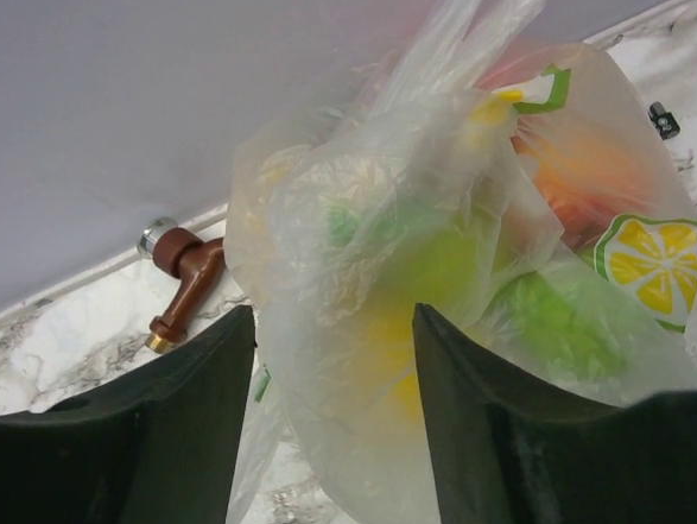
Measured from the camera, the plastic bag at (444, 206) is 7.1 inches away.
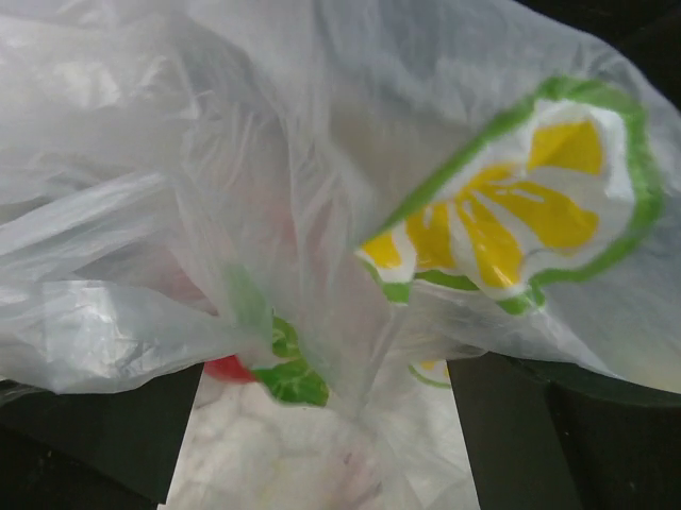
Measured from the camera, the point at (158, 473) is 4.2 inches away.
